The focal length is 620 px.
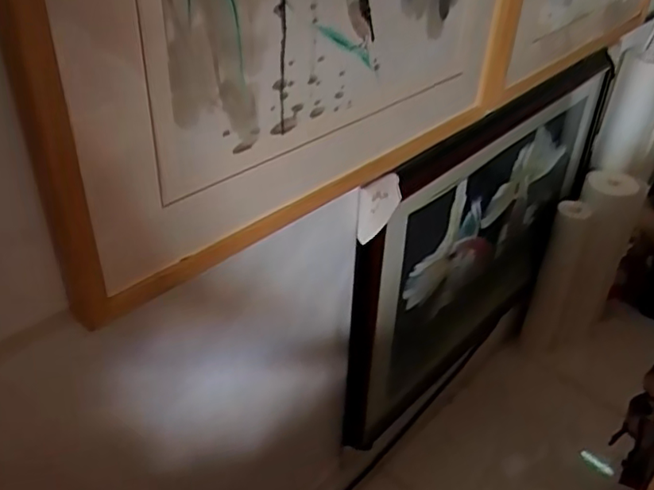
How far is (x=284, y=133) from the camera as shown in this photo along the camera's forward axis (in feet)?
2.280

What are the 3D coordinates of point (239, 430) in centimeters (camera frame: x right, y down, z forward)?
(-12.8, 27.2, 91.0)

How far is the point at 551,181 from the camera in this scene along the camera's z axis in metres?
1.572

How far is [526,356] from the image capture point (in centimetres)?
194.4

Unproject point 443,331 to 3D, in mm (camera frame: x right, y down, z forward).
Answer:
(275, 204, 1452)

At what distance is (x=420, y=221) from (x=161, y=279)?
21.87 inches

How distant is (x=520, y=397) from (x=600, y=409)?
27.3 cm

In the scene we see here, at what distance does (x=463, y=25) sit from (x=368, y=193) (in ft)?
0.879

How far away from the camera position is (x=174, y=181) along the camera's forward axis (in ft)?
2.005

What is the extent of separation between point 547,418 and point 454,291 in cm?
106.6

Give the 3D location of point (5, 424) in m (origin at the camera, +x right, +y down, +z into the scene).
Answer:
(-0.334, 0.187, 0.649)

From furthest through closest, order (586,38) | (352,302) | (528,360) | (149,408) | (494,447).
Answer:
(494,447) > (528,360) > (586,38) > (352,302) > (149,408)

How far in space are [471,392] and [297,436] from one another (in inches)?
44.18

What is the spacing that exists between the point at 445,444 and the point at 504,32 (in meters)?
1.596

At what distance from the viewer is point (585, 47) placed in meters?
1.290

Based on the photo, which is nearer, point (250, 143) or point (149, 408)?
point (250, 143)

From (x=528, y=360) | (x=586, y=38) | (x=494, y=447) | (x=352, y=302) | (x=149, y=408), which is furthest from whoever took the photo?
(x=494, y=447)

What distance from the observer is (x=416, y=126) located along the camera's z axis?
0.908m

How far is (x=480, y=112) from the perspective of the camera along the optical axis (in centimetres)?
103.6

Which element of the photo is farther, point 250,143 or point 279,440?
point 279,440

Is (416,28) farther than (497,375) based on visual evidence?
No

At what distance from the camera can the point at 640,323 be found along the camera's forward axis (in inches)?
79.10

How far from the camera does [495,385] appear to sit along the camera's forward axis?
6.650 feet
